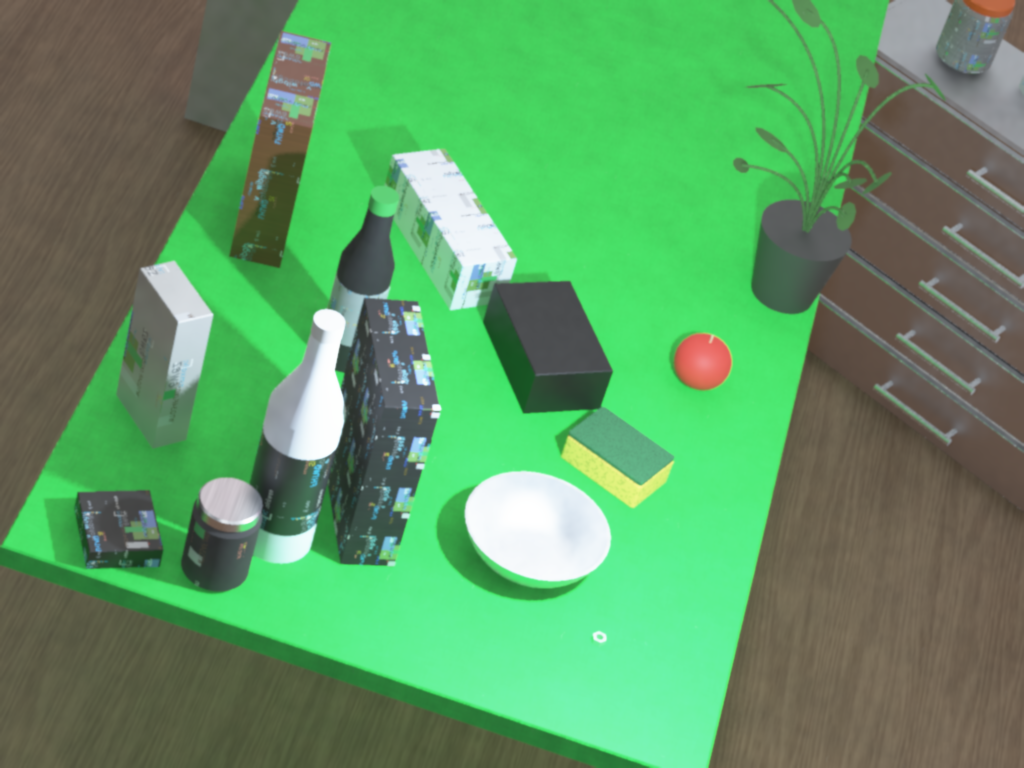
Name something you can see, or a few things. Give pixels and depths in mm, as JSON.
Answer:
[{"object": "jar", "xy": [222, 535], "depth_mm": 2736}, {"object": "sponge", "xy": [617, 456], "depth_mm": 3017}]

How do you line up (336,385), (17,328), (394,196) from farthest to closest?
(17,328) → (394,196) → (336,385)

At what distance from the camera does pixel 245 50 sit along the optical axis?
173.20 inches

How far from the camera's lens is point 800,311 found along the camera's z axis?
3.331 metres

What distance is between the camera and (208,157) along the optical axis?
445.7 cm

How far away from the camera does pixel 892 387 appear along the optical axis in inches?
171.22

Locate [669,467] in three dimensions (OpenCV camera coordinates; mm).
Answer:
(171, 91, 3042)

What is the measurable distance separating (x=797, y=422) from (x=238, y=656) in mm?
1051

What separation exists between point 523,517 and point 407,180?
0.487 metres

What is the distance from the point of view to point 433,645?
2.810m

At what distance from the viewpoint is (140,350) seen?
289.0 centimetres

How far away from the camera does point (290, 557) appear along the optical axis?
2.842 meters

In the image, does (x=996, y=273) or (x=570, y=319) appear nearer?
(x=570, y=319)

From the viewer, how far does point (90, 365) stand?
4048 millimetres

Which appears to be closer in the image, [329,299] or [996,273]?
[329,299]

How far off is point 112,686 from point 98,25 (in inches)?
56.18

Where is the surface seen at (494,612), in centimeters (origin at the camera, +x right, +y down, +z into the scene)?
(-1.8, 23.3, 286.3)

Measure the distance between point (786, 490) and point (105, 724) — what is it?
1.153 meters
